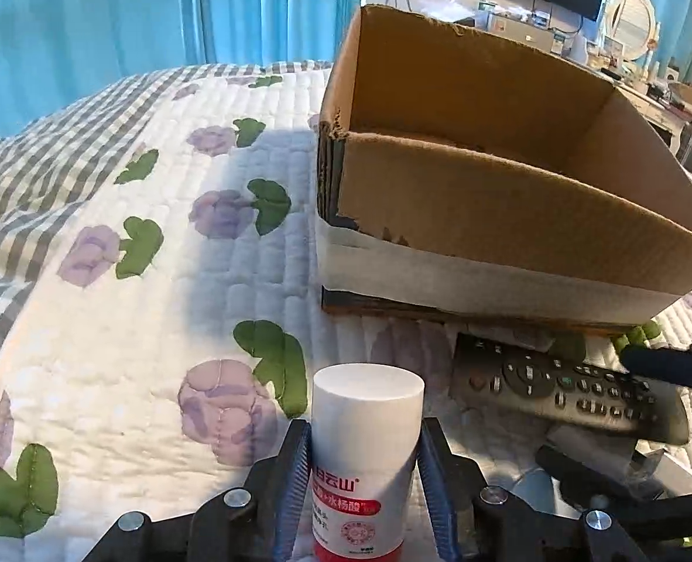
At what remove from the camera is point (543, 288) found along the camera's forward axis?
0.483 feet

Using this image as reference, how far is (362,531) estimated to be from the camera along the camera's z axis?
9.2cm

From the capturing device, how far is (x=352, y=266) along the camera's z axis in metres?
0.145

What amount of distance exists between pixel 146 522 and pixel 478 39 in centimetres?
31.1

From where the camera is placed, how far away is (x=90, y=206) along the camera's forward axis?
18.4cm

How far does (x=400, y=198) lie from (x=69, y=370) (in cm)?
14.1

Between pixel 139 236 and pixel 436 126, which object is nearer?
pixel 139 236

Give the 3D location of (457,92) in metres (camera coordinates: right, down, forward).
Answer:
(0.084, -0.152, 0.248)

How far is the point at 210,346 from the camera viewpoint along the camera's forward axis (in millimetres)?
149

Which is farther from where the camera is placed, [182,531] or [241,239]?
[241,239]

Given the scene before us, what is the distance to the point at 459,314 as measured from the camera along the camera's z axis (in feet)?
0.563

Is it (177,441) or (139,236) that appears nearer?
(177,441)

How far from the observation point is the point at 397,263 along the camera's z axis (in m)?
0.140

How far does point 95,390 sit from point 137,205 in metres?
0.124

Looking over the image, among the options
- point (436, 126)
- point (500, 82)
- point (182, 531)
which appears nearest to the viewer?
point (182, 531)

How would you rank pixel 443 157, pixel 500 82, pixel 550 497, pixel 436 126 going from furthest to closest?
1. pixel 436 126
2. pixel 500 82
3. pixel 550 497
4. pixel 443 157

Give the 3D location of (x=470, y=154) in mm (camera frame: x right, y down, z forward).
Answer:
(36, -38, 97)

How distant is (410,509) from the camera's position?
0.427ft

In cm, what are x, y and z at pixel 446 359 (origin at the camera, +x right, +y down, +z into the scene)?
(5.4, 4.1, 18.3)

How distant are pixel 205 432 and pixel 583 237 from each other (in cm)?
16.7

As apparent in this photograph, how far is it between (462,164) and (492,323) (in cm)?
11.2

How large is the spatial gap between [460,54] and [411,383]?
0.243 meters

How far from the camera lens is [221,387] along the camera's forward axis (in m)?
0.140
